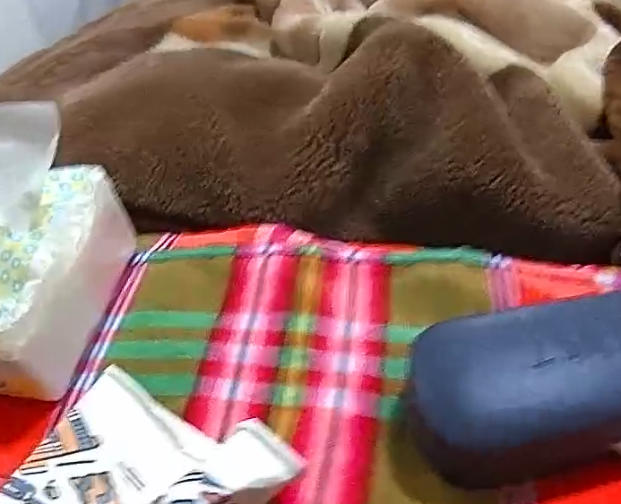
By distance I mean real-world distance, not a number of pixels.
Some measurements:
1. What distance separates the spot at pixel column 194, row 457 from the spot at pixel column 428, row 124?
269 millimetres
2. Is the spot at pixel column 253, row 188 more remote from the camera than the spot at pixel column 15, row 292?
yes
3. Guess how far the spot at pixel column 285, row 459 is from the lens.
124 millimetres
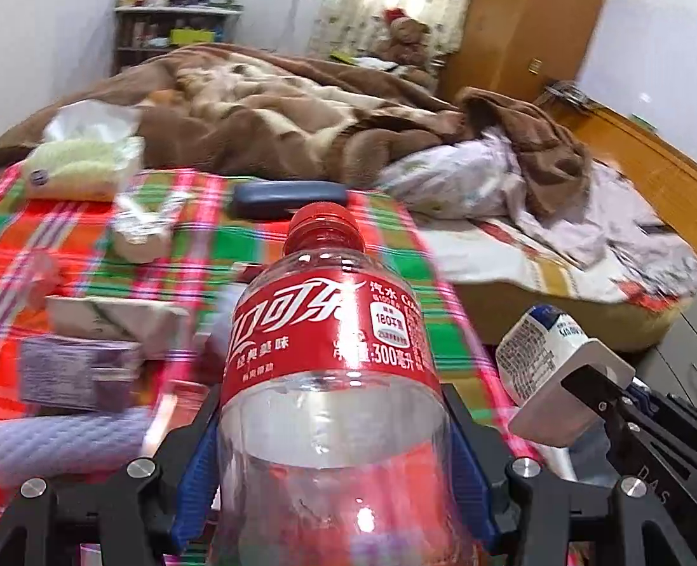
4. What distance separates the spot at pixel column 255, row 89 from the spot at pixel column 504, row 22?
1681 millimetres
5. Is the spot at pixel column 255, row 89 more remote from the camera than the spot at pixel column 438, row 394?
yes
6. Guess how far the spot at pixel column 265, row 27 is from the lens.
2133 millimetres
